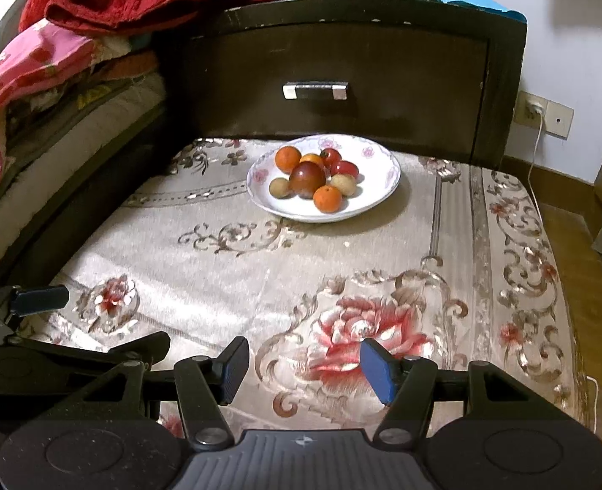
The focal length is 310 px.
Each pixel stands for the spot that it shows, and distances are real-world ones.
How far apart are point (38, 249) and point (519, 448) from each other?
0.470 metres

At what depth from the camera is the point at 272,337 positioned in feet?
0.822

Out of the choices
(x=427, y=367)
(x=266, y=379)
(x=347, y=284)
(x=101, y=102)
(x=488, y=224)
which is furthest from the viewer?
(x=101, y=102)

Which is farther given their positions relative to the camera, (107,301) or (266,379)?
(107,301)

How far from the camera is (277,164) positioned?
0.398m

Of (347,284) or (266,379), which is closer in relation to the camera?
(266,379)

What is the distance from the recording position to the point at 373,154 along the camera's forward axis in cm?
38.9

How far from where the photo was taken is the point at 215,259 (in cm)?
32.4

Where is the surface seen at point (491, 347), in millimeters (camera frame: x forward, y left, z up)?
(208, -153, -80)

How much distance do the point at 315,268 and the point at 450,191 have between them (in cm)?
20.4

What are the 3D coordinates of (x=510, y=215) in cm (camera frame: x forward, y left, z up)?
(31.4, -25.0, 4.0)

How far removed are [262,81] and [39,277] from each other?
1.374ft

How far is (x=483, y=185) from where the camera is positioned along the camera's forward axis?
35.8 cm

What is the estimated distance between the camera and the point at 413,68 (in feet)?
1.103

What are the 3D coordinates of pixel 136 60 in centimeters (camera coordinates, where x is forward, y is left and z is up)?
(40.0, 26.9, 30.9)

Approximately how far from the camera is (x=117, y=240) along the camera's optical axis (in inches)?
14.36

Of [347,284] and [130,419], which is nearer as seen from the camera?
[130,419]

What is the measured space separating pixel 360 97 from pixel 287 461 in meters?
0.433

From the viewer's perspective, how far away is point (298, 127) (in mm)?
461

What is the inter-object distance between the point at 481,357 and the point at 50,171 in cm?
52.4

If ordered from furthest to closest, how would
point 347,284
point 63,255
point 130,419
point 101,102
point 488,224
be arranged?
1. point 101,102
2. point 63,255
3. point 488,224
4. point 347,284
5. point 130,419

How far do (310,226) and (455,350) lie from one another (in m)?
0.197

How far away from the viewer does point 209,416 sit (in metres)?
0.061
